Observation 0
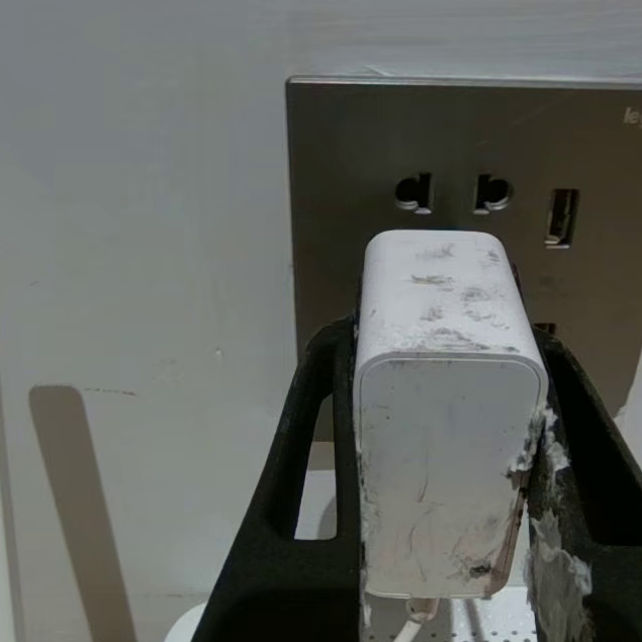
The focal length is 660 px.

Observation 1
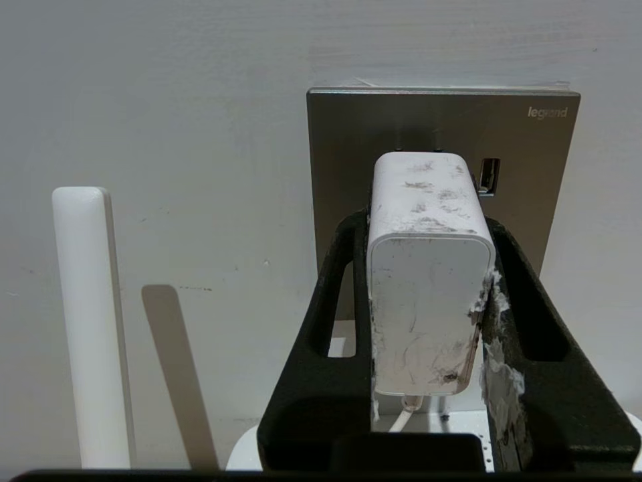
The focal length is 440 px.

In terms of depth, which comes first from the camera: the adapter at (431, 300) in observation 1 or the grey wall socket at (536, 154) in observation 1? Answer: The adapter.
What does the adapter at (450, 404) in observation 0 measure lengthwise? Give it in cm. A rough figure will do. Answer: ~6 centimetres.
